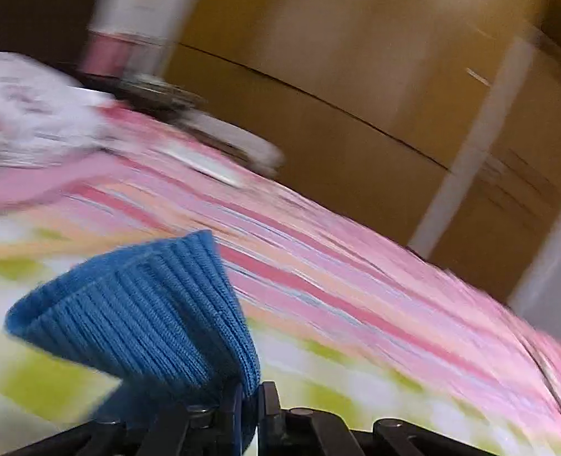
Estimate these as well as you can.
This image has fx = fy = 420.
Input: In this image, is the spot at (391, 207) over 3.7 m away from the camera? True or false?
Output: False.
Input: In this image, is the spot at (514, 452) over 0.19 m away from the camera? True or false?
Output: True.
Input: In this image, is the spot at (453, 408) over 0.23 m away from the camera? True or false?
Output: True.
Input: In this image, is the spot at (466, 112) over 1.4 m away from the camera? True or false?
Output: True.
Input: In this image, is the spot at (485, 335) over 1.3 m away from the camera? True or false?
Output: False.
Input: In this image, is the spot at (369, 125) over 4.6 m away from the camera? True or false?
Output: False.
